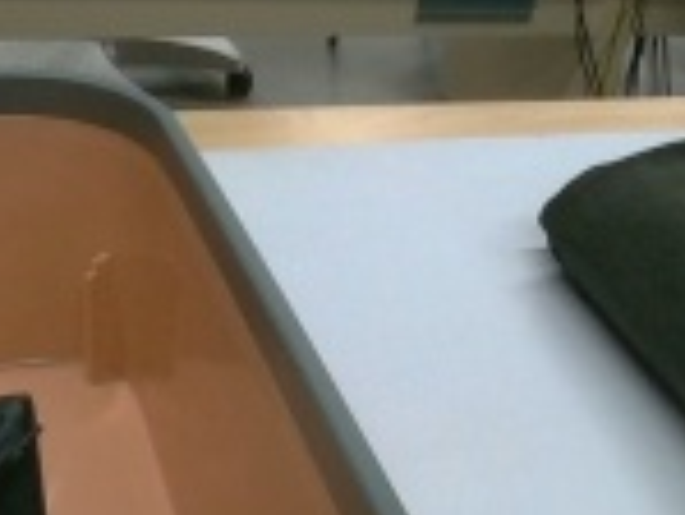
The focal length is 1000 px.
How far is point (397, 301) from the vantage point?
0.356 meters

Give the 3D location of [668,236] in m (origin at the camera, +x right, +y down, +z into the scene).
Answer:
(0.106, -0.006, 0.324)

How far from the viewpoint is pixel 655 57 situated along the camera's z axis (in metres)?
1.863

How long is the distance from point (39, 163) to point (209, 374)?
0.092 m

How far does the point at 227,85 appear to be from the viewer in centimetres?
218.2

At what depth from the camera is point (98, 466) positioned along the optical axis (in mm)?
264

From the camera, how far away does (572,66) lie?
5.889ft

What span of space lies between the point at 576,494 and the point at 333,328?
0.103m

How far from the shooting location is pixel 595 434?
0.986ft

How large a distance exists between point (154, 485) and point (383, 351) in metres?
0.098

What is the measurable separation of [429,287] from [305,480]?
0.216 meters

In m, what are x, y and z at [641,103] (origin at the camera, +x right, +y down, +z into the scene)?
(0.189, -0.096, 0.638)

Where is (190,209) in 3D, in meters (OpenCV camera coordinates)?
(-0.033, -0.010, 0.220)

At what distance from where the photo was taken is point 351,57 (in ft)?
8.217

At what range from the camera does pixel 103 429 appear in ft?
0.910

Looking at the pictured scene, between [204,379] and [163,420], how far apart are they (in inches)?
1.94

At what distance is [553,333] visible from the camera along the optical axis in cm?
34.8
